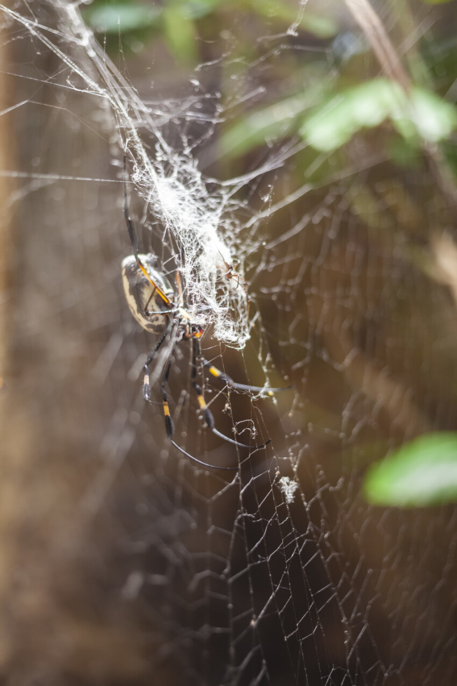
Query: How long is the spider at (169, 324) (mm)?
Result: Approx. 90 mm
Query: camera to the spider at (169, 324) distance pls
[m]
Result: Approx. 0.148 m
